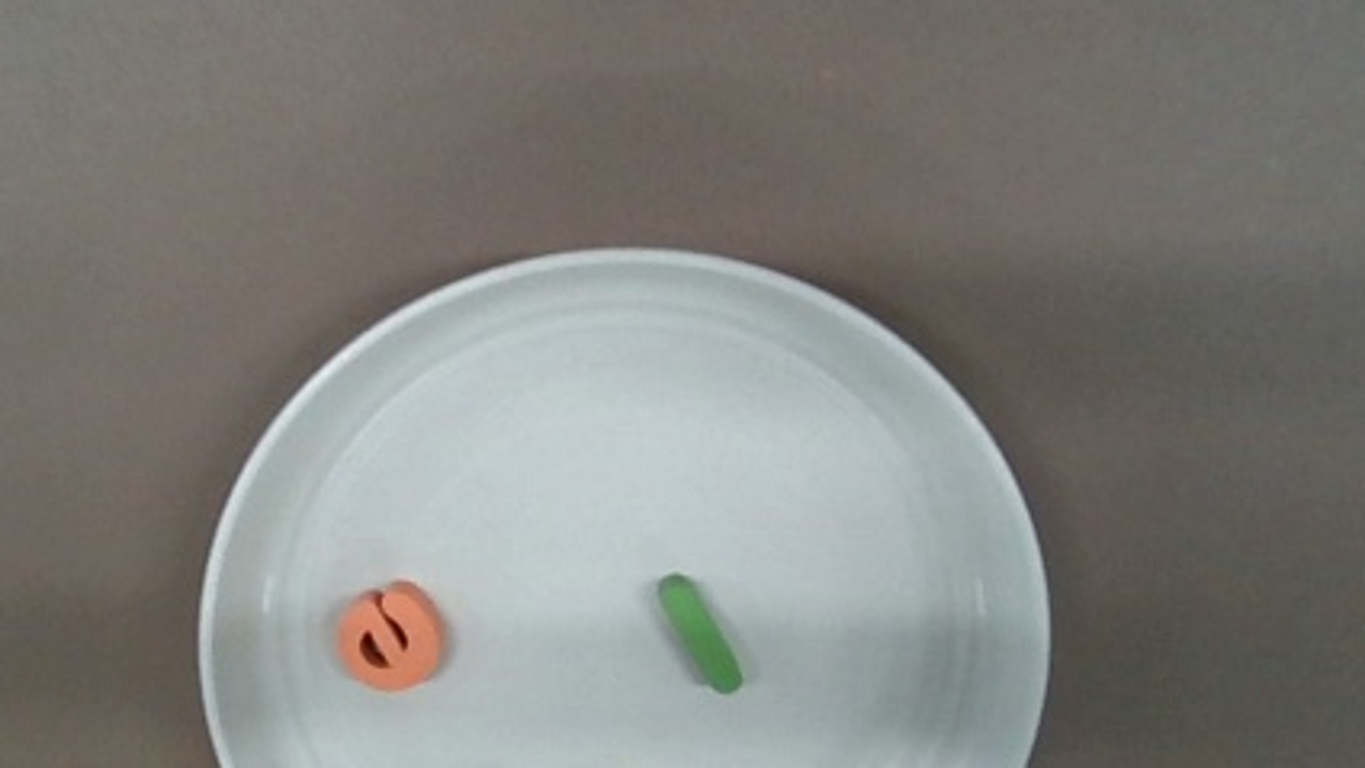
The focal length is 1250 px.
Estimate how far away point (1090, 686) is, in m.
0.319
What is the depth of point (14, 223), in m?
0.286
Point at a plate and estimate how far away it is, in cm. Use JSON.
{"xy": [579, 425], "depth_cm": 29.5}
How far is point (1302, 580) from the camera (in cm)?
31.0
